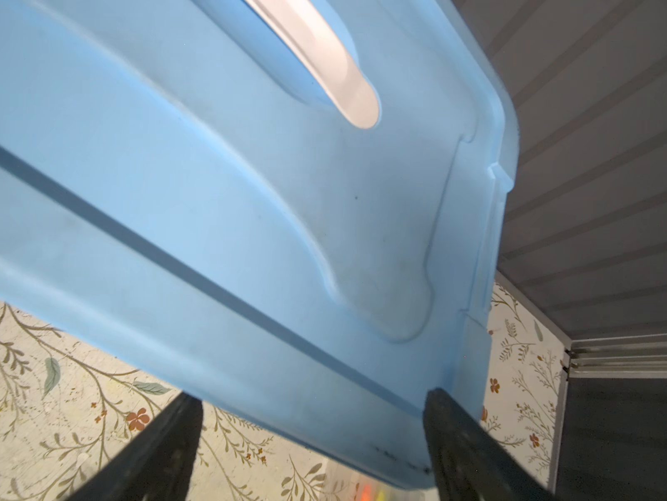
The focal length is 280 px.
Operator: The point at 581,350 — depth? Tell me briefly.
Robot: Somewhere near 48 cm.
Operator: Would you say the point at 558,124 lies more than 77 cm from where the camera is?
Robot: No.
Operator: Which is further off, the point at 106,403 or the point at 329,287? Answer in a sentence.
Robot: It's the point at 106,403.
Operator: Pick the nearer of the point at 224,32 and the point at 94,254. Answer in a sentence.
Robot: The point at 94,254 is closest.
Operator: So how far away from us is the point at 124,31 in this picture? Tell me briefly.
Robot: Somewhere near 7 cm.
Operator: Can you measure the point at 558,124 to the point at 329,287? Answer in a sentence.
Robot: I get 35 cm.
